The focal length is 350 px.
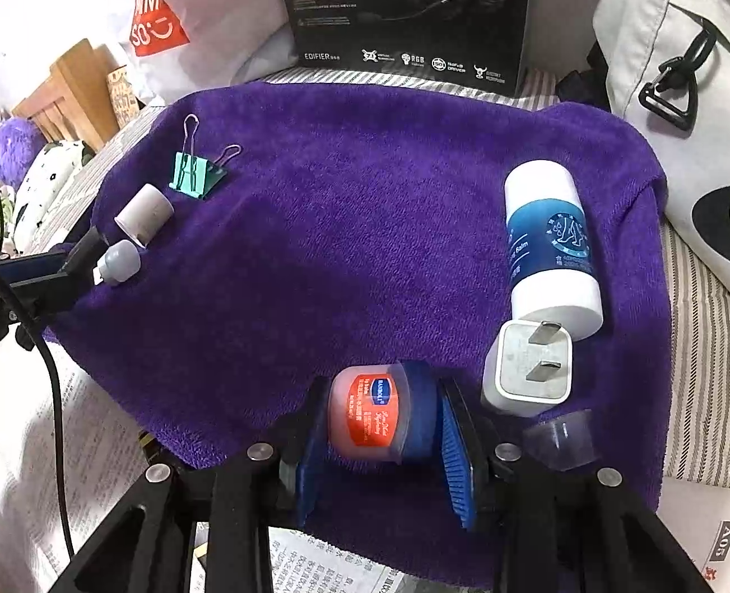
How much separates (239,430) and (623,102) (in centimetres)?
25.9

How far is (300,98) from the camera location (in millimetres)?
200

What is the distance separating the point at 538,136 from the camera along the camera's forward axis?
0.155 m

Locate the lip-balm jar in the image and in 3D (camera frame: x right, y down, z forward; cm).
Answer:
(377, 411), at (0.4, 3.6, 10.5)

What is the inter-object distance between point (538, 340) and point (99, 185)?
389 millimetres

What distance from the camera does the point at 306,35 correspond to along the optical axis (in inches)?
9.95

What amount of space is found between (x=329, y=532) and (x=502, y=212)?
161 millimetres

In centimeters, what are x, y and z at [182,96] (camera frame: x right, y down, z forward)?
(-20.3, -21.8, 29.2)

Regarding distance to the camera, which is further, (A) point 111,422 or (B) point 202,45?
(B) point 202,45

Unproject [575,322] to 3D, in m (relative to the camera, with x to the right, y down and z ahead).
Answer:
(0.073, 0.009, 0.103)

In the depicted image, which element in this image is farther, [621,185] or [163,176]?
[163,176]

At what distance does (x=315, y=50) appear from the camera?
0.266m

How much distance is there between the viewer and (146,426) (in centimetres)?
10.3

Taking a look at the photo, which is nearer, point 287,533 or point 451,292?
point 287,533

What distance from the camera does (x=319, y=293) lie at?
0.508 feet

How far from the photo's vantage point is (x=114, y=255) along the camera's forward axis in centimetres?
16.4

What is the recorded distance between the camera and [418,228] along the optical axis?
0.165 meters
